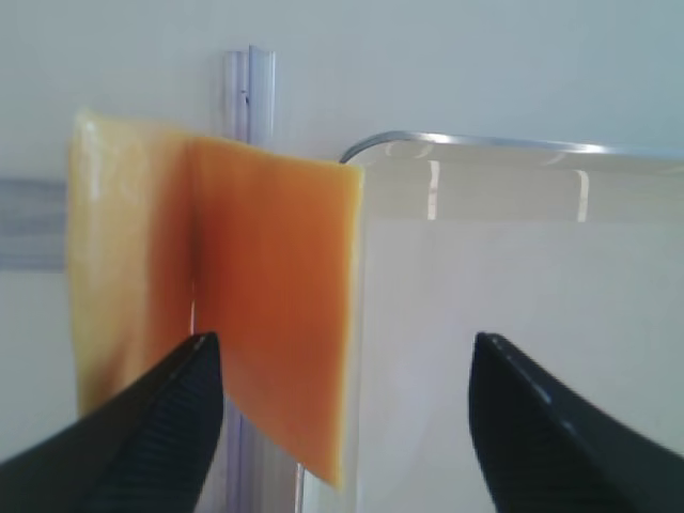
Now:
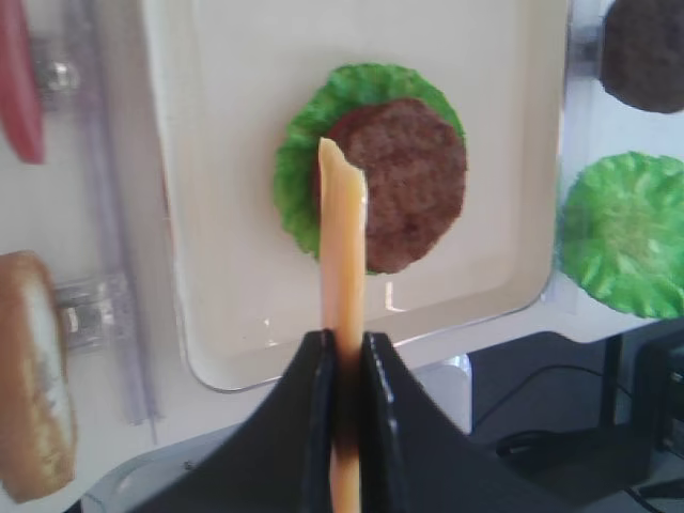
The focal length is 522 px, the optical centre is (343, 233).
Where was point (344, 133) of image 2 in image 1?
out of view
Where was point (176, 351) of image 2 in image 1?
out of view
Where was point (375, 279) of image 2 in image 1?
out of view
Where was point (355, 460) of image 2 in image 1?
moved
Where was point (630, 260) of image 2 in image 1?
out of view
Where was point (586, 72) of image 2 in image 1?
out of view
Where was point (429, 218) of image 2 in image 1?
out of view
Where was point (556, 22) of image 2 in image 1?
out of view
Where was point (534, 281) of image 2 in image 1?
out of view
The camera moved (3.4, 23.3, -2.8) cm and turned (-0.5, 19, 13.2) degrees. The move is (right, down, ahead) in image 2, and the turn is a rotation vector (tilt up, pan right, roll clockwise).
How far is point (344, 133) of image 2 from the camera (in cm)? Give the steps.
In image 1: out of view, so can't triangulate
Estimated depth ≈ 26.6 cm
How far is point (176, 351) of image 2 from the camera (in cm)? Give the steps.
In image 1: out of view, so can't triangulate
Estimated depth ≈ 28.9 cm
